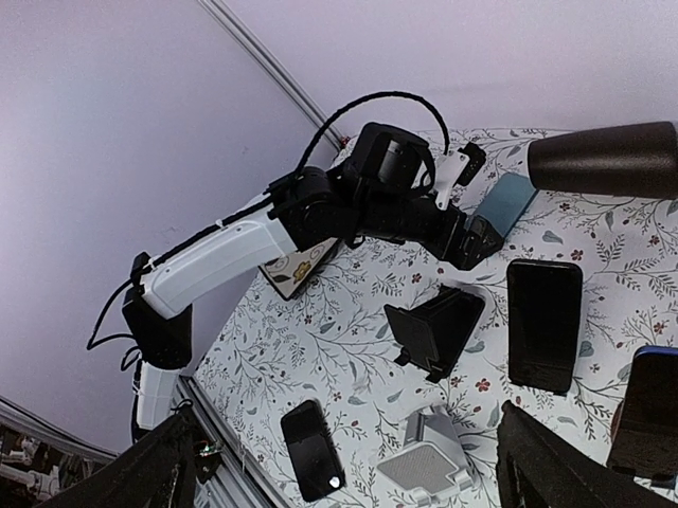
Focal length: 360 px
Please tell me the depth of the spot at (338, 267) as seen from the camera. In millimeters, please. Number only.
652
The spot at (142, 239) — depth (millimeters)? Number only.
695
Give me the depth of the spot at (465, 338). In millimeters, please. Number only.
422
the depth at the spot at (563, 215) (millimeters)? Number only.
429
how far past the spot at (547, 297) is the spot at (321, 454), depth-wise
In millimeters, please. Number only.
164
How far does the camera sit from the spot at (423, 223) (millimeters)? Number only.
414
